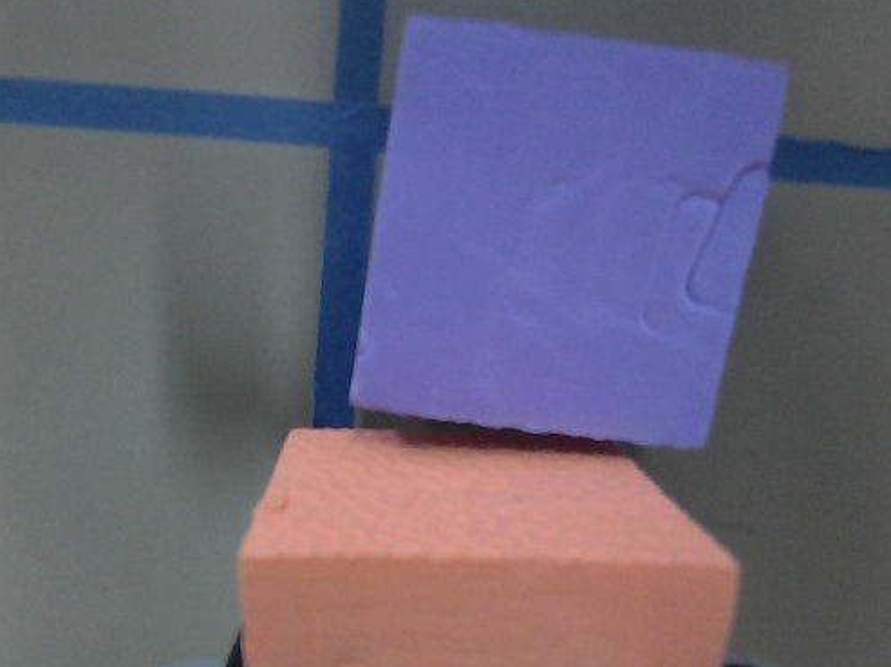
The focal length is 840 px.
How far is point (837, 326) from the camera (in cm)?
18.6
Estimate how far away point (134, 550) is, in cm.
19.3
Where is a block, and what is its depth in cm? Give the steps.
Pixel: (488, 617)
Opposite edges: (244, 637), (727, 637)
Apparent size = 727 - 244 = 483 px
Actual size ≈ 6.2 cm
Depth = focal length · actual size / apparent size = 840 · 6.2 / 483 = 10.8 cm
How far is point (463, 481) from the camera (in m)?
0.130
